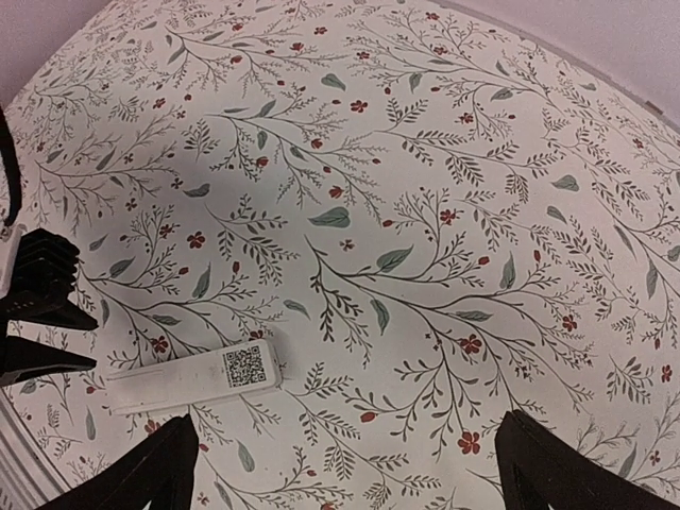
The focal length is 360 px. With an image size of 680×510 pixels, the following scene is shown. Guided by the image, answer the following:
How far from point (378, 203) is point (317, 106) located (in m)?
0.12

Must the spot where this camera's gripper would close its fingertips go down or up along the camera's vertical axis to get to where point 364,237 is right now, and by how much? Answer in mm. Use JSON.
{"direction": "up", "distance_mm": 65}

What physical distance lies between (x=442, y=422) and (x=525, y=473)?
178 millimetres

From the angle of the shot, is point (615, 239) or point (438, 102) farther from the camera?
point (438, 102)

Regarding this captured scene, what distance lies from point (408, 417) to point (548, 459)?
0.19 metres

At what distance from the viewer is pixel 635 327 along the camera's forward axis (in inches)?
9.72

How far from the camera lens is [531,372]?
0.25 meters

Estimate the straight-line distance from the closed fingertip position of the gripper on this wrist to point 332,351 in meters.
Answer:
0.17

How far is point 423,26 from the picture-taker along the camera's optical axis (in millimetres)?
381

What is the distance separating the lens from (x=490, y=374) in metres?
0.25

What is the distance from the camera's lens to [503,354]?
253 millimetres

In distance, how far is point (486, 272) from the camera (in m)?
0.28

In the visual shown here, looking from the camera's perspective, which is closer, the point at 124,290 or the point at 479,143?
the point at 124,290

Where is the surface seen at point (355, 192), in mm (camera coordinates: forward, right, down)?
(306, 12, -51)

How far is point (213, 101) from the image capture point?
0.36m

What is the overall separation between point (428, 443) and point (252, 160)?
11.16 inches

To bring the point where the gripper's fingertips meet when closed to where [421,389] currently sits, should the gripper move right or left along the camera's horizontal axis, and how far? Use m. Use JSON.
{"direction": "right", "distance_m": 0.057}

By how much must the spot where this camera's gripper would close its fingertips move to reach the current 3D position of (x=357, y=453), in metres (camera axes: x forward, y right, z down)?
(0.144, 0.010, 0.093)

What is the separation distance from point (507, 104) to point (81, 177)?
481 millimetres

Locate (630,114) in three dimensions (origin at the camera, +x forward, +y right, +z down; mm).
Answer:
(325, 355, -171)

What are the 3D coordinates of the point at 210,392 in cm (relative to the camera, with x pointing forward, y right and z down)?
(23.7, -9.4, 10.0)

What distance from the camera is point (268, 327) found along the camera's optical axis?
273mm

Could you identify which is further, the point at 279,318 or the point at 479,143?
the point at 479,143

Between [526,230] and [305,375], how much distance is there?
21.8 cm

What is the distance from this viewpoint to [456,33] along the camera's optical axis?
1.229ft
